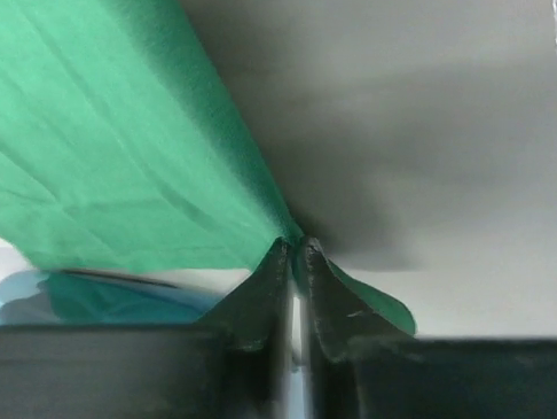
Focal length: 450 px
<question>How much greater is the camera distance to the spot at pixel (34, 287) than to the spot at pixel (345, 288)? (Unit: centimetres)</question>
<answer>31.0 centimetres.</answer>
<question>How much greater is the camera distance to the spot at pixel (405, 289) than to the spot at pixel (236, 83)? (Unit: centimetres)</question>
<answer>7.6 centimetres.</answer>
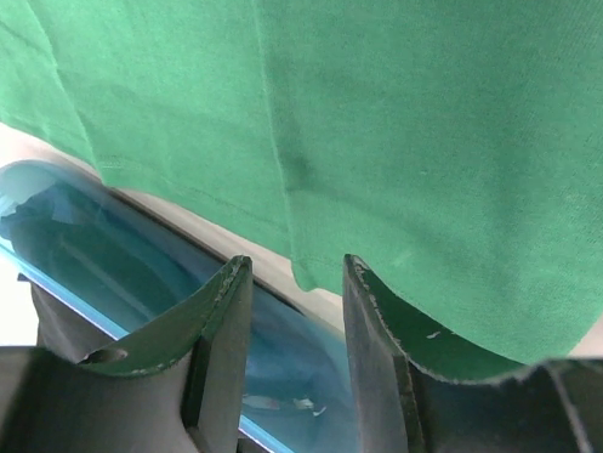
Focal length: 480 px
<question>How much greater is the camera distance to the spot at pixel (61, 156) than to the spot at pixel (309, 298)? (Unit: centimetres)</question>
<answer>4.5 centimetres.</answer>
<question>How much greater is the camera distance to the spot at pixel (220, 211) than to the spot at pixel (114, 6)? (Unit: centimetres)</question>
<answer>7.1 centimetres.</answer>
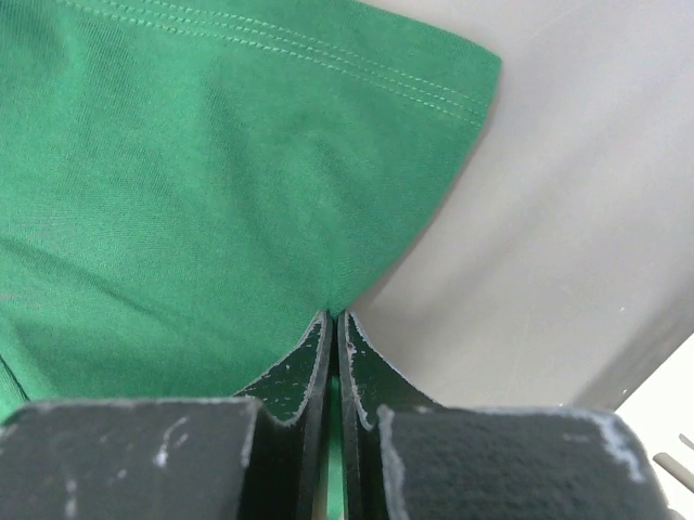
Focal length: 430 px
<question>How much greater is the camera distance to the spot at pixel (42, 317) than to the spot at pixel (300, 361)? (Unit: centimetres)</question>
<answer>4.4 centimetres.</answer>
